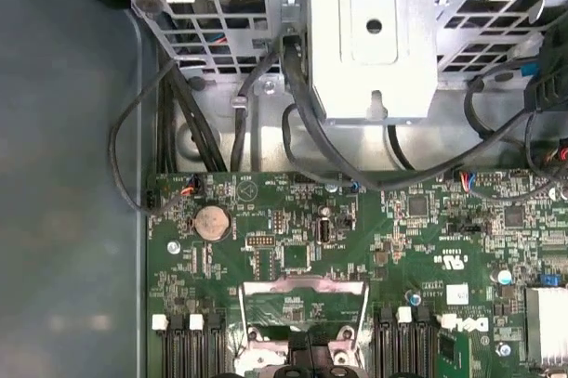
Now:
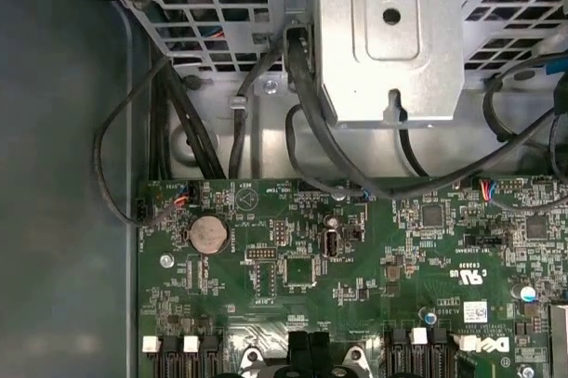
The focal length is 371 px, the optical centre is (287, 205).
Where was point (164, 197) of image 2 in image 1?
[171, 189]
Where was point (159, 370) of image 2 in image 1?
[166, 345]
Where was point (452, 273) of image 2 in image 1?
[436, 259]
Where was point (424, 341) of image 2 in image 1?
[409, 319]
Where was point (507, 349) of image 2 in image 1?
[486, 329]
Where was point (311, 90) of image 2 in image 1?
[304, 91]
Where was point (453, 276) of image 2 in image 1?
[436, 261]
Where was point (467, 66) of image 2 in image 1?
[449, 68]
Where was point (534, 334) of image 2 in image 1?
[511, 315]
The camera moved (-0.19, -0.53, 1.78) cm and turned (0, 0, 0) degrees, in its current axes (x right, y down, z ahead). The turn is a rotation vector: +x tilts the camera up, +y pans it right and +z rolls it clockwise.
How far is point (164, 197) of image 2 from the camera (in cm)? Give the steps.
In image 1: (171, 189)
Lens distortion: small
With the camera's turn undone = (171, 189) rotated by (0, 0, 0) degrees = (171, 189)
Shift in y = 189 − 197 = -8 px, too small to triangulate
Estimated depth ≈ 20.2 cm
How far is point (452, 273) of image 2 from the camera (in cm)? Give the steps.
In image 1: (436, 259)
Lens distortion: small
With the camera's turn undone = (436, 259) rotated by (0, 0, 0) degrees = (436, 259)
Shift in x = 436 − 452 = -16 px
Pixels from centre = 436 − 287 = 149 px
Depth = (focal length × move right − pixels from centre × move ahead) / shift = (371 × (-0.19) − 149 × 1.78) / (-16) = (-70.49 − 265.22) / (-16) = -335.71 / (-16) = 21.0 cm
